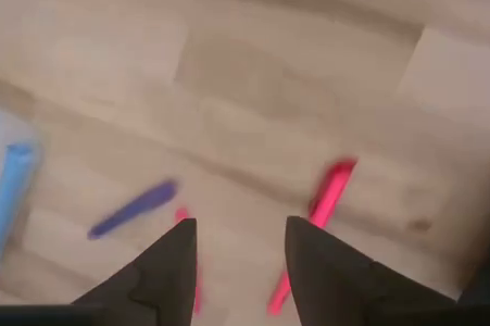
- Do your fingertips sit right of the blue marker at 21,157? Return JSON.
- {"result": true}
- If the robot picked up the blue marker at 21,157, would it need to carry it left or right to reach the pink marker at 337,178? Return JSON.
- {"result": "right"}
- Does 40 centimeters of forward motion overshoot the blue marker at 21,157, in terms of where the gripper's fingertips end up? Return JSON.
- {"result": true}
